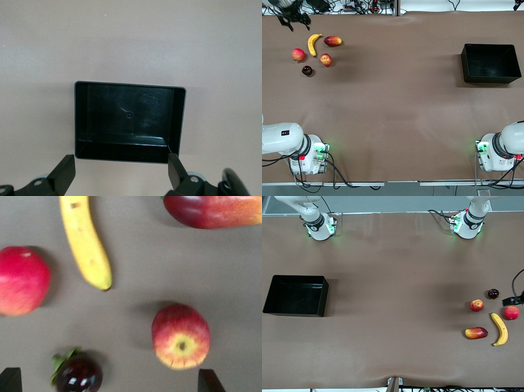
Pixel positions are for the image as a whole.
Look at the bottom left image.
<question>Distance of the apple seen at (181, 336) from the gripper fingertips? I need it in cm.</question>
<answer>17.7 cm</answer>
